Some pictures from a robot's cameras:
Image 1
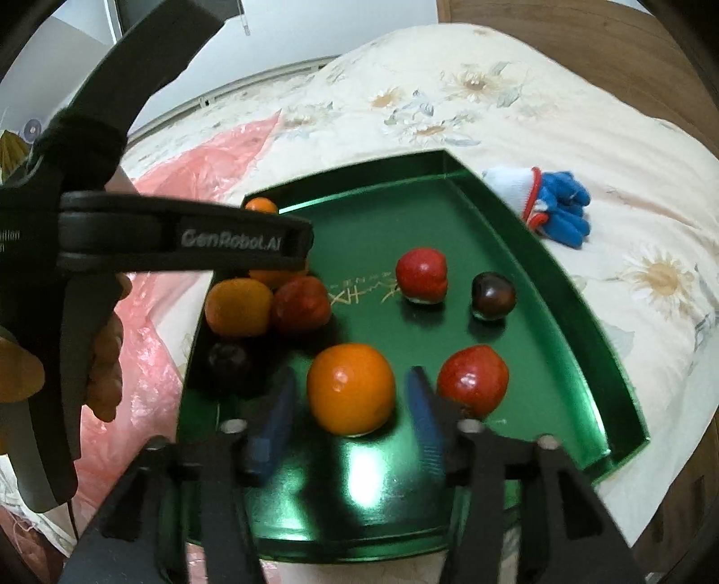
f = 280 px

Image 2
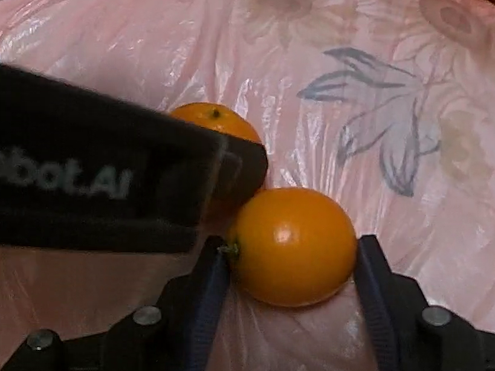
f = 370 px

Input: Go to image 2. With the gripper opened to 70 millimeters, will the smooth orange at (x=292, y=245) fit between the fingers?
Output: yes
